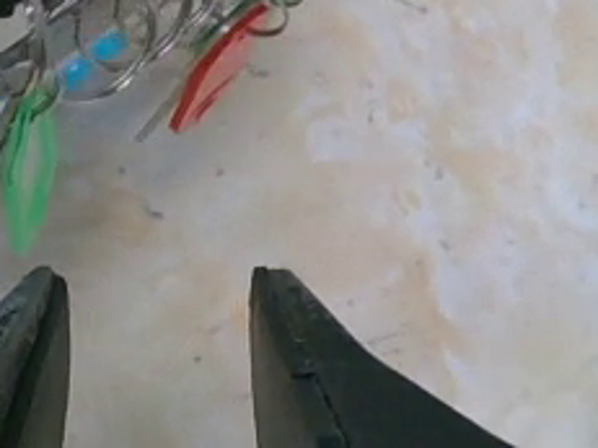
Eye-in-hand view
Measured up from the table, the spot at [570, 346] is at 0.0 centimetres.
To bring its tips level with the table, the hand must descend 12.5 centimetres.
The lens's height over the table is 27.1 centimetres.
